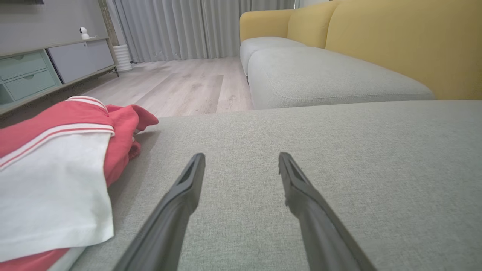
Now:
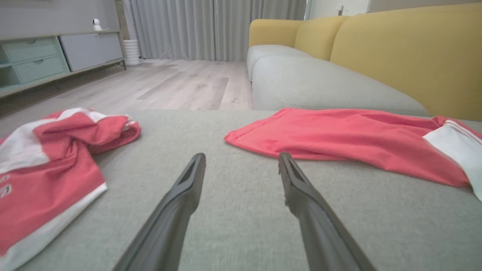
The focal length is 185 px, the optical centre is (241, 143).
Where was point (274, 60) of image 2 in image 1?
[269, 53]
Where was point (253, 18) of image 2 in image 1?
[243, 11]
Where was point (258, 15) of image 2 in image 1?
[248, 8]
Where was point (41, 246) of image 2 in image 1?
out of view
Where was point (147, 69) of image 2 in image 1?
[140, 73]
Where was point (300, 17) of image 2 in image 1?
[290, 6]
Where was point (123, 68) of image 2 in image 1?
[116, 75]
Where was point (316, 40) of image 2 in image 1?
[309, 28]
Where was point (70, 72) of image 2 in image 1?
[63, 84]
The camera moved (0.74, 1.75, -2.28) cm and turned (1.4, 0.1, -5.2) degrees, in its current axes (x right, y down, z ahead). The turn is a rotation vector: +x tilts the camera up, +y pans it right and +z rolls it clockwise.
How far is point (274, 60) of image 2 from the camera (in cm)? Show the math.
Match in image 1: (269, 53)
Lens distortion: small
Without the rotation = (269, 53) rotated by (-1.4, -0.1, 5.2) degrees = (276, 61)
Shift in x = 276 − 274 = 2 px, too small to triangulate
Depth ≈ 119.5 cm
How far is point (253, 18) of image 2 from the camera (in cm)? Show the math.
Match in image 1: (243, 11)
Lens distortion: small
Without the rotation = (243, 11) rotated by (-1.4, -0.1, 5.2) degrees = (254, 18)
Shift in x = 254 − 253 = 1 px, too small to triangulate
Depth ≈ 310.9 cm
